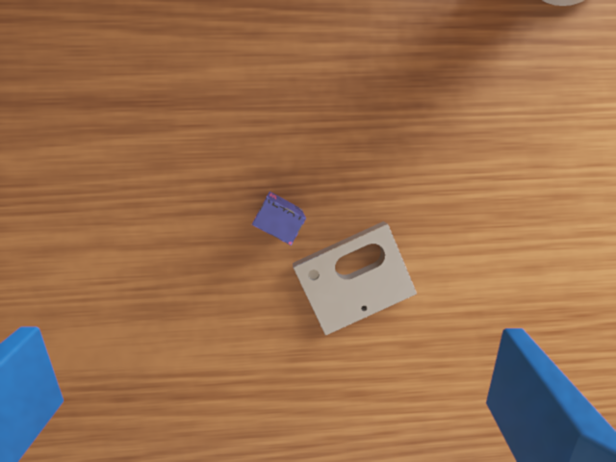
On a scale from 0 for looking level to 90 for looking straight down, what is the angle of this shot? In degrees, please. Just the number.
80

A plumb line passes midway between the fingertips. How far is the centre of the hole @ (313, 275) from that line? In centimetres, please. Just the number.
6

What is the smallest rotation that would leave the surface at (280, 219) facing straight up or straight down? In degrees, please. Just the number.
0

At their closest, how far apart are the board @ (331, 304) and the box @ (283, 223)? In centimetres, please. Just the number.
3

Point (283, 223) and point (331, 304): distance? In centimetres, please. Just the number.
11

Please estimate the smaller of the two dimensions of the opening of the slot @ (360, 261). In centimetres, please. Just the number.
2

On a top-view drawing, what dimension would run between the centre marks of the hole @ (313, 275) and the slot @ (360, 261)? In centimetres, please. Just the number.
4

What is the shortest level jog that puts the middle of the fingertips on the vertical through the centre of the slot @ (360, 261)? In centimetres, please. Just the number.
8

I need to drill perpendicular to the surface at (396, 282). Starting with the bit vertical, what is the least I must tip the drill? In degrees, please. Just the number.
0

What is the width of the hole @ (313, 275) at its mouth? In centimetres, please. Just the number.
1

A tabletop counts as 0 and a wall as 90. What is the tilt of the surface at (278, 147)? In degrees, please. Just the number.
0

